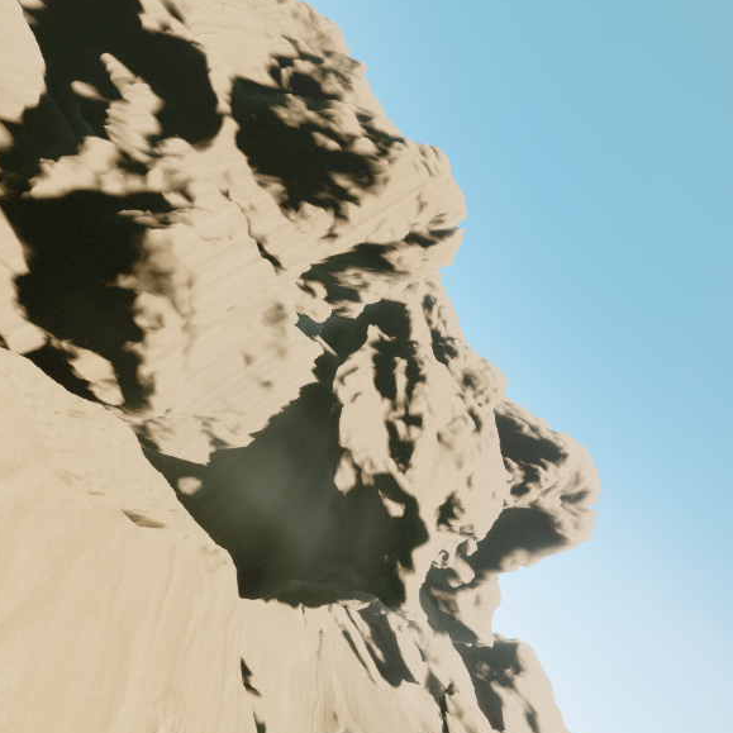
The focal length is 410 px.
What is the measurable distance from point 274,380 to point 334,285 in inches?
683

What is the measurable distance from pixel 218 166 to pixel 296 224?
6.75 meters

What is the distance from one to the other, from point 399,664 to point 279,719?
26.2 metres

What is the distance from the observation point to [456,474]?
138ft

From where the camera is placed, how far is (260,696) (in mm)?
37169

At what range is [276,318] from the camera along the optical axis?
3168 centimetres

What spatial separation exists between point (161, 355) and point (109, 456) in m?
13.1

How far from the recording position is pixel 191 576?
7260 millimetres

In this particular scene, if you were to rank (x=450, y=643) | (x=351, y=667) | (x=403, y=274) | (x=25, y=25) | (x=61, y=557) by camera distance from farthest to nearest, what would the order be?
(x=450, y=643), (x=351, y=667), (x=403, y=274), (x=25, y=25), (x=61, y=557)

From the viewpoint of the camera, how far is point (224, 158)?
29.4 metres

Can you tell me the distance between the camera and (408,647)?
62.9m

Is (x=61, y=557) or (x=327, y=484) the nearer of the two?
(x=61, y=557)

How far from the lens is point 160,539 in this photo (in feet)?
19.1

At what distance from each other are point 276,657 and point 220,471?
21.1 m

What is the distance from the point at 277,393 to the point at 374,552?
15348mm

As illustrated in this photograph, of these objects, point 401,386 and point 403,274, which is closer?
point 403,274

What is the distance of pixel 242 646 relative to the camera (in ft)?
117

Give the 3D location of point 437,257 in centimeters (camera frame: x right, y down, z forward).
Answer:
(745, -1144, 4176)

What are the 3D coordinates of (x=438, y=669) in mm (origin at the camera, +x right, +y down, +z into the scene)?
(12661, 52395, 71380)

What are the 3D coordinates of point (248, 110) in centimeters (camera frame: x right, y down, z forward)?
(-914, -2002, 3141)

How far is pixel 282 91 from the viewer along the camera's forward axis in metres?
37.5

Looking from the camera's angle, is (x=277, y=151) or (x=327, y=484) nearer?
(x=277, y=151)

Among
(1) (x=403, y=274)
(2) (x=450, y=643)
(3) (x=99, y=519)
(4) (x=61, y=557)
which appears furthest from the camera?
(2) (x=450, y=643)
